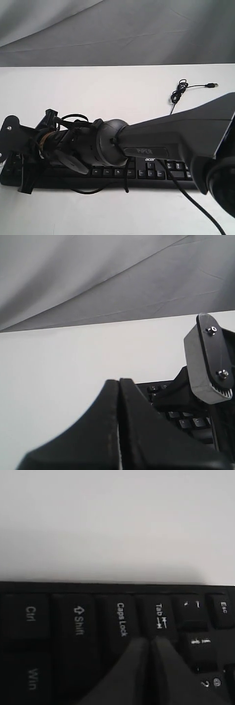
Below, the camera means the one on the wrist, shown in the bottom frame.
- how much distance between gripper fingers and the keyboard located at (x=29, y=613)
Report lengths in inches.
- around 2.1 inches
